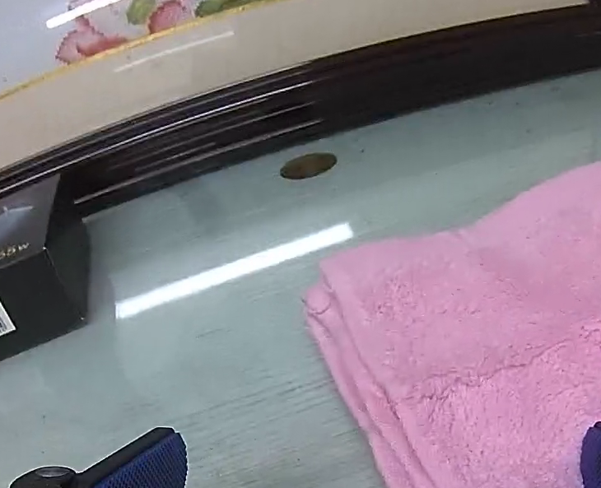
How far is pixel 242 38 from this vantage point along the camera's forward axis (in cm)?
38.4

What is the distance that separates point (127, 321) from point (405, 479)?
0.17 metres

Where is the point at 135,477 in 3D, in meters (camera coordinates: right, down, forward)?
(-0.035, 0.047, 0.116)

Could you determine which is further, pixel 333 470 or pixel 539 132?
pixel 539 132

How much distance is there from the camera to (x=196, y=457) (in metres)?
0.20

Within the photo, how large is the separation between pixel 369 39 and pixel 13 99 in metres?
0.24

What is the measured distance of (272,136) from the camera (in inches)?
15.80

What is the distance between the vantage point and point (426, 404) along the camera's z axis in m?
0.17

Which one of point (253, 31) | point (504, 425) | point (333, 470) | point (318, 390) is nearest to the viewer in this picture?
point (504, 425)

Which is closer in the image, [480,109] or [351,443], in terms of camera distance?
[351,443]

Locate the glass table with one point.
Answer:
(224, 323)

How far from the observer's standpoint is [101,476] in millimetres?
105

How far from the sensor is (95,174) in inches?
15.34

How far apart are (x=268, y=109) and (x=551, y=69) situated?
0.671 feet

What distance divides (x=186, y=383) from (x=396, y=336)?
8.9 centimetres

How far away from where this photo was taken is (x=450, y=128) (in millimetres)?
377

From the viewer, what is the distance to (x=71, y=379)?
25.5cm

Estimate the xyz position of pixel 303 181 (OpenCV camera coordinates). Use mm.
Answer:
(1, -37, 361)
